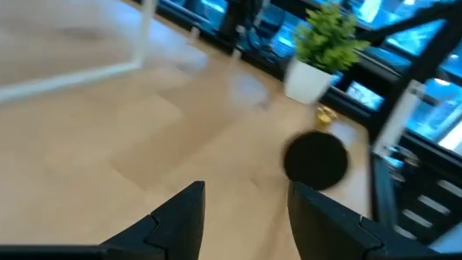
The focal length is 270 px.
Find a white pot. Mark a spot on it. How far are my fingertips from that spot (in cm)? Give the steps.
Where the fingertips would meet: at (245, 193), depth ≈ 11.0 cm
White pot: at (307, 82), depth ≈ 47.9 cm
Forward = object depth - fingertip depth = 47.9 - 11.0 = 36.9 cm
Right of the fingertips ≈ 14.2 cm
Down from the fingertips ≈ -13.0 cm
Distance = √(forward² + right² + down²) = √(36.9² + 14.2² + (-13.0)²) = 41.6 cm
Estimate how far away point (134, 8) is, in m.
0.612
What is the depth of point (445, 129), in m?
2.898
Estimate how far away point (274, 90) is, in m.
0.510
